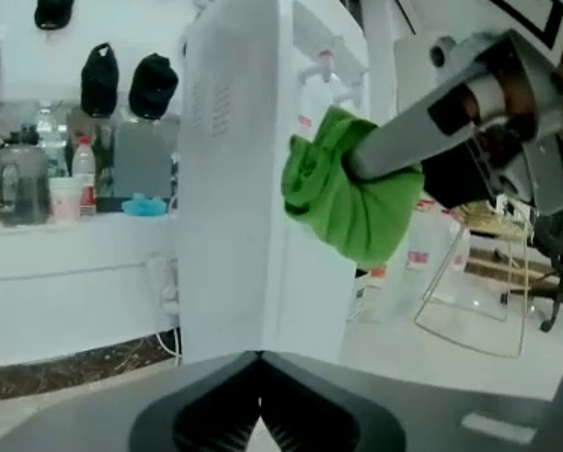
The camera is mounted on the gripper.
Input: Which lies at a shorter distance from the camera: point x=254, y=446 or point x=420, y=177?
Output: point x=420, y=177
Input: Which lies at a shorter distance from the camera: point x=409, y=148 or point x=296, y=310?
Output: point x=409, y=148
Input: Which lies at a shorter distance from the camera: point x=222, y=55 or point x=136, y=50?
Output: point x=222, y=55
